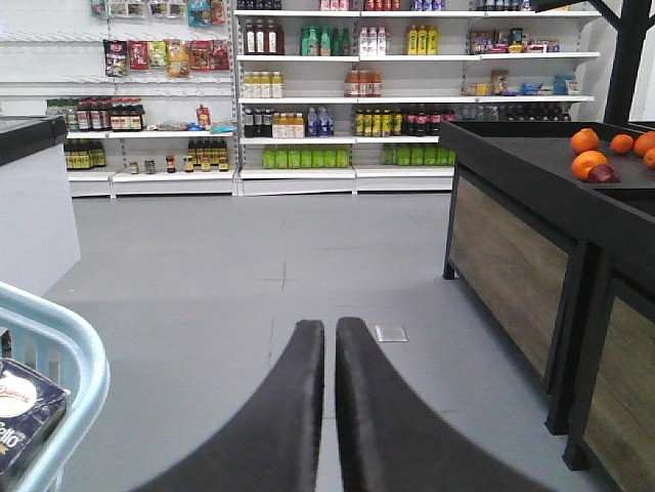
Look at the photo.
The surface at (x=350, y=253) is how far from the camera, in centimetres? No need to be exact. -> It's 278 cm away.
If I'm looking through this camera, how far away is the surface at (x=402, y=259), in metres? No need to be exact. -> I'd estimate 2.70 m.
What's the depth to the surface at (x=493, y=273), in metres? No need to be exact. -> 1.87 m or so.
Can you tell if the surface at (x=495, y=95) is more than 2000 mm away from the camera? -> Yes
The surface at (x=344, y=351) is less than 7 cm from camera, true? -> No
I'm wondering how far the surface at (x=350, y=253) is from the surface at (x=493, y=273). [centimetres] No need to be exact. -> About 103 cm, straight-line.
